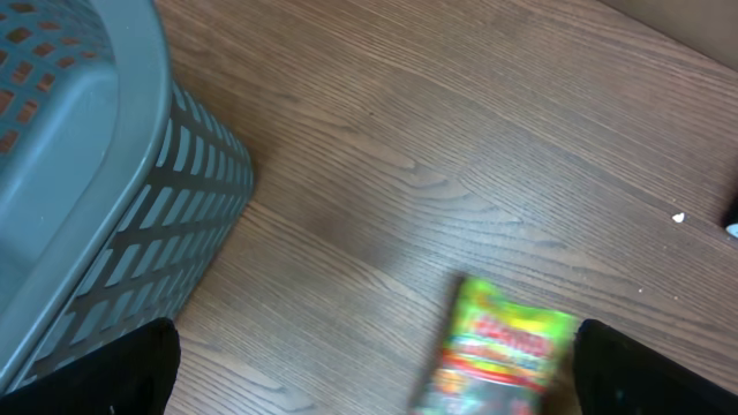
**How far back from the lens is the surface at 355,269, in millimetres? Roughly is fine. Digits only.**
409

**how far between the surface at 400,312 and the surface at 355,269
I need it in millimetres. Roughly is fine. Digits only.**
68

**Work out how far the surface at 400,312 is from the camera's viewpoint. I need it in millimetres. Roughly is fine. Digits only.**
406

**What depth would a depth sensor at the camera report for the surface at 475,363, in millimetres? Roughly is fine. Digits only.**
400

